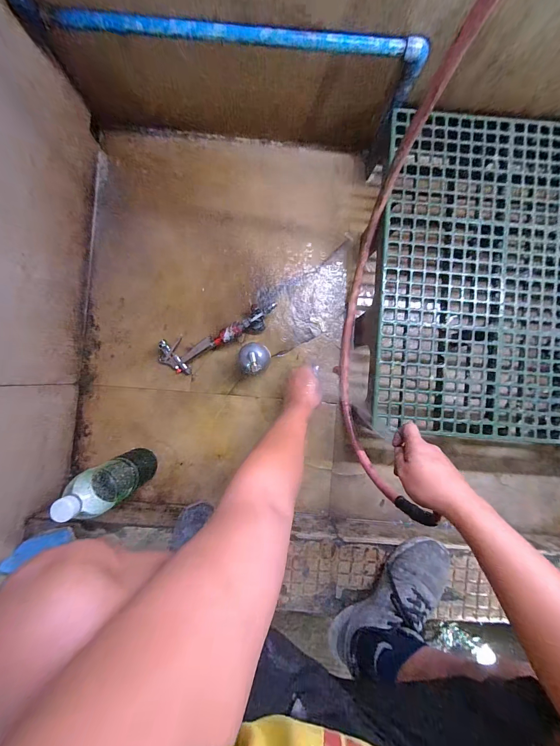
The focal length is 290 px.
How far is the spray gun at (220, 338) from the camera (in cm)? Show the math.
Endpoints: (157, 353), (275, 307)
True size ≈ 28.6 cm
Size in the image = sqrt((275 - 157)^2 + (353 - 307)^2) = 127 px
Distance from the camera = focal length * true size / size in the image = 290 * 28.6 / 127 = 65.3 cm
